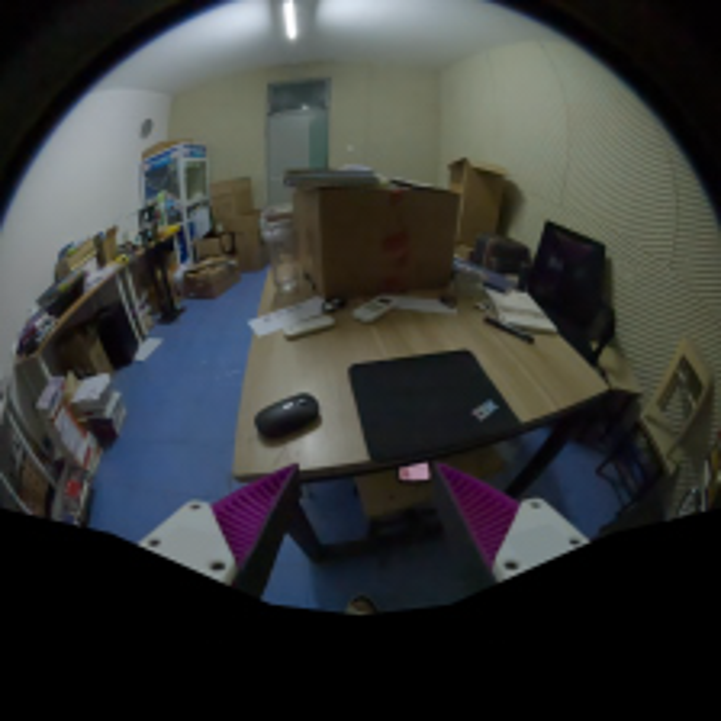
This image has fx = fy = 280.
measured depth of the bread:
not in the image
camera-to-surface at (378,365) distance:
0.52 meters
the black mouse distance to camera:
0.40 meters
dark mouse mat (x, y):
(432,403)
